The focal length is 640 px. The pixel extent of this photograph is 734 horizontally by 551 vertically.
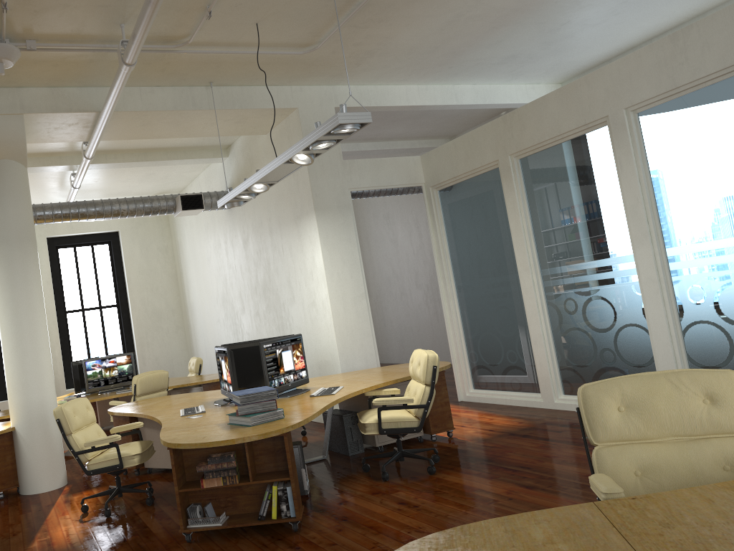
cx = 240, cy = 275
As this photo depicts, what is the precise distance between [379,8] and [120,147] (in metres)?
4.71

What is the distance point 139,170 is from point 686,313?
835cm

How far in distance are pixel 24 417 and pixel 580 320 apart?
6.10 m

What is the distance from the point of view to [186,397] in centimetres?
731

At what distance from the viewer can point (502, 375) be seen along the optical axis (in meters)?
7.99

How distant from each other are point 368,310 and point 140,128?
3767mm

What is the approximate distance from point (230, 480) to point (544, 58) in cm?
743

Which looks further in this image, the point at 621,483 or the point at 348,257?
the point at 348,257

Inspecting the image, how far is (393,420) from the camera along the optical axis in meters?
5.36

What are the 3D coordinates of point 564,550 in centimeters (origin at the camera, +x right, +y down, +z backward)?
(89, 76, -175)

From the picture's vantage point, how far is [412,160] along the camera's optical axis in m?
8.80

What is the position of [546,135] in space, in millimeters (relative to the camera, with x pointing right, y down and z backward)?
(3309, -1513, -6861)

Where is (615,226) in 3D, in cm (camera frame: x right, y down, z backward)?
(373, -49, -632)

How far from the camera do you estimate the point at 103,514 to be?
5.64 m

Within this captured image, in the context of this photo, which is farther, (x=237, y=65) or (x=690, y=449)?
(x=237, y=65)

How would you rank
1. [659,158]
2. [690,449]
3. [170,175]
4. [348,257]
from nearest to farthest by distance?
[690,449] → [659,158] → [348,257] → [170,175]

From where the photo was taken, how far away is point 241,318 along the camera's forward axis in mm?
11069

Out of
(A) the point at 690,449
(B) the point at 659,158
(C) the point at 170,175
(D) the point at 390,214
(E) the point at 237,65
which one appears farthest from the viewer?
(D) the point at 390,214

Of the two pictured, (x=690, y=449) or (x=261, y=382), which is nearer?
(x=690, y=449)

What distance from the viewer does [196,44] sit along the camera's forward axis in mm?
6653

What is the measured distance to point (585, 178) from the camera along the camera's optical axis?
6563 mm

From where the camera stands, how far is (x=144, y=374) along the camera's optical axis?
865 centimetres

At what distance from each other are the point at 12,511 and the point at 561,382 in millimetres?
6030
